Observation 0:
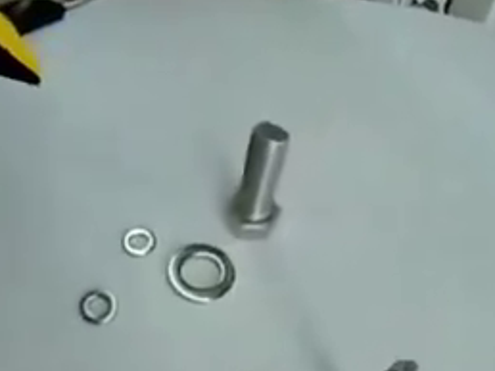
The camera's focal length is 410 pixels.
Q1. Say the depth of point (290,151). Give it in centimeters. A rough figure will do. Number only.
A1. 30

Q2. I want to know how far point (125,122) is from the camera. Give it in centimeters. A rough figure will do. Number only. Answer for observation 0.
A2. 29

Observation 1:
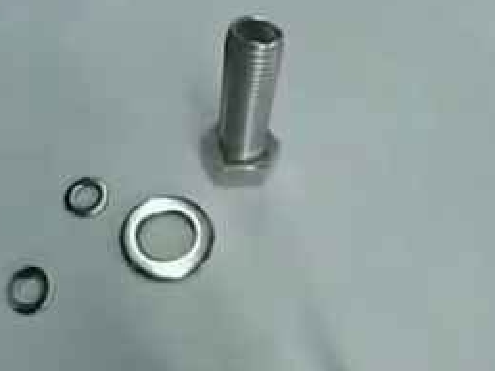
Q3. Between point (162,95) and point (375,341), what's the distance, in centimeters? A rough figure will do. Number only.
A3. 15

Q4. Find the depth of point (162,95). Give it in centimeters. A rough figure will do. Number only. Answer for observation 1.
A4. 20

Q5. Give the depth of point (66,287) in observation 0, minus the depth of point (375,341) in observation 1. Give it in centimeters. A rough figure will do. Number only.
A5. 5

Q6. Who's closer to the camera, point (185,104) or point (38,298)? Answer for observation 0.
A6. point (38,298)

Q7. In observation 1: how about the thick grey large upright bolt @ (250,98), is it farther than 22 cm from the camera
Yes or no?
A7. no

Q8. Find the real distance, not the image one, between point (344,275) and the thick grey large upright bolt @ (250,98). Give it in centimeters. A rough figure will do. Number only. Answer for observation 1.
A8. 7

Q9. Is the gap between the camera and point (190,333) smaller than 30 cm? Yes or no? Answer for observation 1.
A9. yes

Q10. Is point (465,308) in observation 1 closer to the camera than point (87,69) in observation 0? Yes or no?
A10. yes

